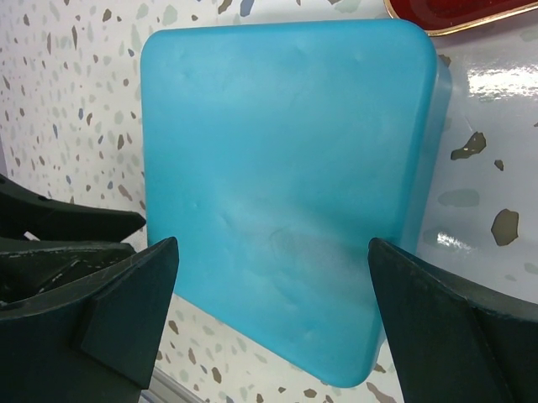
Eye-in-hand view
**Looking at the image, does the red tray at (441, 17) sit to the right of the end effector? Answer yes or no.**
yes

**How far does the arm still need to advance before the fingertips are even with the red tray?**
4.0 in

